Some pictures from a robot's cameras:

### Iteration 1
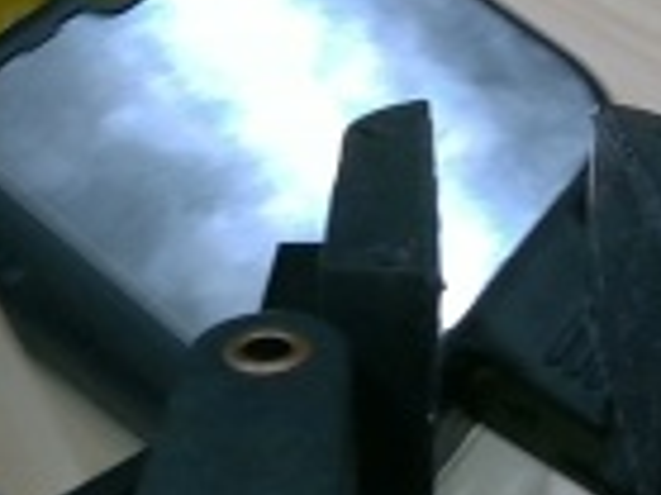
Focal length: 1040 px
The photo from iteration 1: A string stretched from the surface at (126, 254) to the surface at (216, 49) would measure 1.2 inches.
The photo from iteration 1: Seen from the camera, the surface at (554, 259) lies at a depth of 4.6 inches.

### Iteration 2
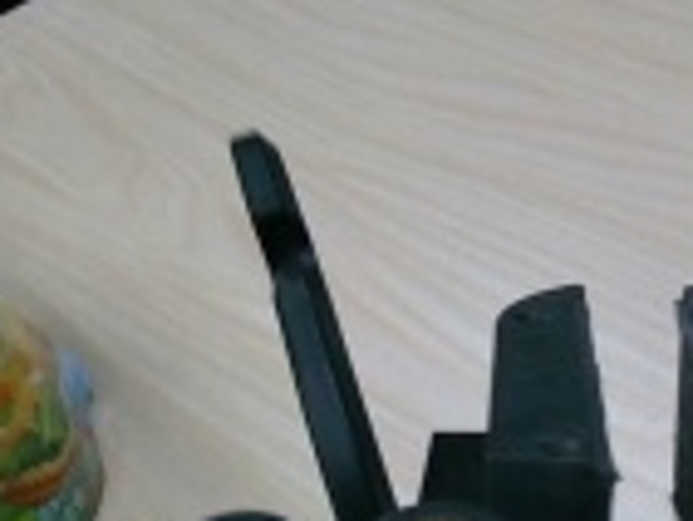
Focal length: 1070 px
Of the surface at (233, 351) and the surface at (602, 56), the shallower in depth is the surface at (233, 351).
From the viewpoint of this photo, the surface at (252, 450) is 12.7 inches away.
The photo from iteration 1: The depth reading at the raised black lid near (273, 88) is 5.4 inches.
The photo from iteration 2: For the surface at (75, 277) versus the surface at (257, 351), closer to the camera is the surface at (257, 351).
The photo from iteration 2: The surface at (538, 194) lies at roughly 14.7 inches from the camera.
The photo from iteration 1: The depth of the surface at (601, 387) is 4.0 inches.
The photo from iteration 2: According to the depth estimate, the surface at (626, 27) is 17.3 inches from the camera.
